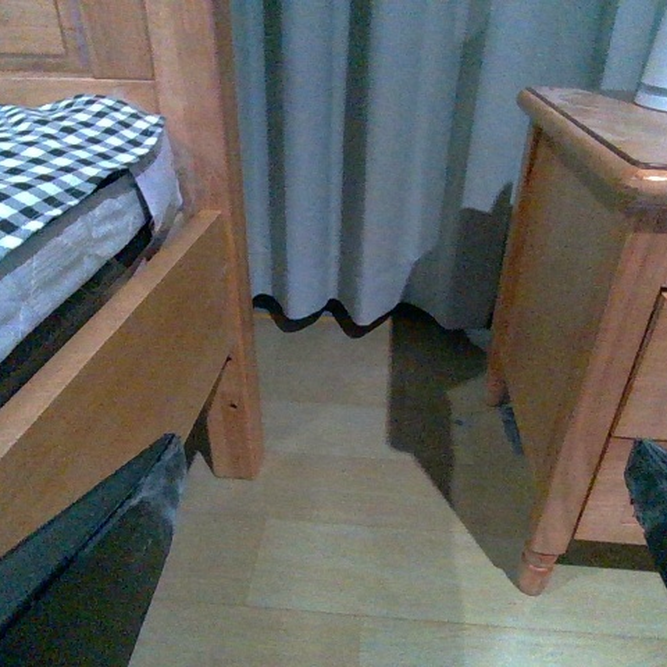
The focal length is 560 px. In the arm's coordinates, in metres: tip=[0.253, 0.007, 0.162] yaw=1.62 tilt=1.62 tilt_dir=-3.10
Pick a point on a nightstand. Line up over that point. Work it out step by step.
Nightstand: pixel (606, 277)
Spot straight below the gripper: below the image
Error right in the image ≈ 0.193 m
Error up in the image ≈ 0.323 m
Image right, in the arm's axes = (cos(yaw), sin(yaw)) = (cos(1.62), sin(1.62)) = (-0.049, 0.999)
Image up, in the arm's axes = (-sin(yaw), cos(yaw)) = (-0.999, -0.049)
Move = error right × image right + error up × image up = 0.193 × (-0.049, 0.999) + 0.323 × (-0.999, -0.049) = (-0.332, 0.177) m
Goal = tip + move = (0.253, 0.007) + (-0.332, 0.177) = (-0.079, 0.184) m
Length of the move = √((-0.332)² + 0.177²) = 0.376 m
Lined up to begin with (within 0.02 m)? 0.376 ≥ 0.02, so no
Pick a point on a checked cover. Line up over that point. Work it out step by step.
Checked cover: pixel (6, 167)
Spot straight below the gripper: below the image
Error right in the image ≈ -0.222 m
Error up in the image ≈ 0.272 m
Image right, in the arm's axes = (cos(yaw), sin(yaw)) = (cos(1.62), sin(1.62)) = (-0.049, 0.999)
Image up, in the arm's axes = (-sin(yaw), cos(yaw)) = (-0.999, -0.049)
Move = error right × image right + error up × image up = -0.222 × (-0.049, 0.999) + 0.272 × (-0.999, -0.049) = (-0.261, -0.235) m
Goal = tip + move = (0.253, 0.007) + (-0.261, -0.235) = (-0.008, -0.228) m
Length of the move = √((-0.261)² + (-0.235)²) = 0.351 m
Lined up to begin with (within 0.02 m)? 0.351 ≥ 0.02, so no
